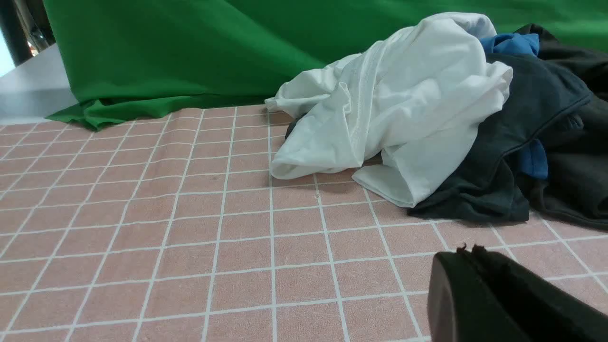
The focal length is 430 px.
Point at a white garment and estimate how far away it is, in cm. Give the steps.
Location: (400, 100)
Edges: (273, 176), (512, 72)
Span in pixels = sqrt((512 - 273)^2 + (176 - 72)^2) = 261 px
Actual span: about 24.1 cm
Depth = focal length * actual span / span in pixels = 430 * 24.1 / 261 = 39.7 cm
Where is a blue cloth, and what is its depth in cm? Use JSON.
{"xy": [514, 43], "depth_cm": 44.8}
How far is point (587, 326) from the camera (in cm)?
8.1
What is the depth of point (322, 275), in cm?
33.6
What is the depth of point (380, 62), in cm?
44.7
